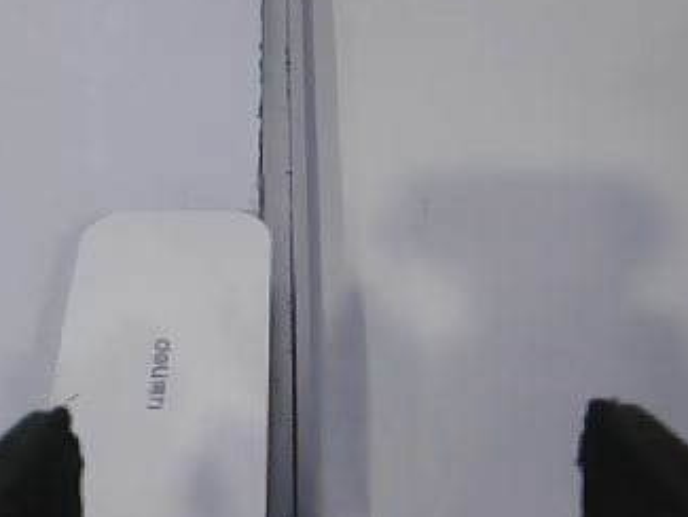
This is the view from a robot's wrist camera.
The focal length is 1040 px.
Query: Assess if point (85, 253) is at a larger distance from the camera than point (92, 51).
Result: no
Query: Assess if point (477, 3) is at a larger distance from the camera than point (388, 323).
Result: yes
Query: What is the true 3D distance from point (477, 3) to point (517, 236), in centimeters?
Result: Around 12.4 cm, point to point.
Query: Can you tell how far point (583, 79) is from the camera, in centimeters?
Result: Around 42.2 cm.
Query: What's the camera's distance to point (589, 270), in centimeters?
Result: Roughly 36.8 cm.
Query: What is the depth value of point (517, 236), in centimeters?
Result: The depth is 37.6 cm.
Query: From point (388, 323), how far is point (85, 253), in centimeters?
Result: The distance is about 10.3 cm.
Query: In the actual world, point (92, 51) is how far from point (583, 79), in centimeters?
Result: Around 20.0 cm, point to point.
